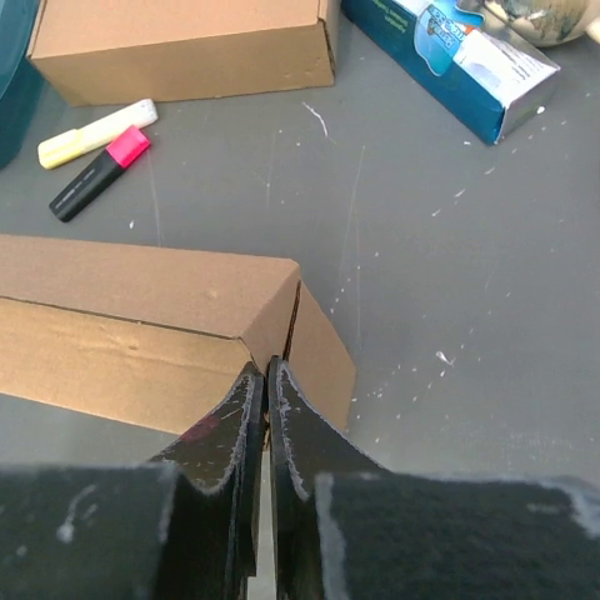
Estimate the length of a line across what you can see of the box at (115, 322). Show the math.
Real size ≈ 7.5 cm
Edge pixels: (107, 417), (122, 245)
Size in pixels = sqrt((122 - 107)^2 + (417 - 245)^2) = 173 px
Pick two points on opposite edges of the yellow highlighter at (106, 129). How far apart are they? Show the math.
Real size ≈ 11.8 cm
Edge pixels: (39, 158), (155, 109)
Size in pixels = sqrt((155 - 39)^2 + (158 - 109)^2) = 126 px
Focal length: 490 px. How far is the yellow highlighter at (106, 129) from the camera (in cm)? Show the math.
Distance = focal length * real size / size in pixels = 490 * 11.8 / 126 = 45.9 cm
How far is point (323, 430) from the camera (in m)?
0.09
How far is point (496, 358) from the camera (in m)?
0.32
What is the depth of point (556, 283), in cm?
32.1
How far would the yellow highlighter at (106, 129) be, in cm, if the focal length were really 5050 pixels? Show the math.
Distance = focal length * real size / size in pixels = 5050 * 11.8 / 126 = 472.9 cm
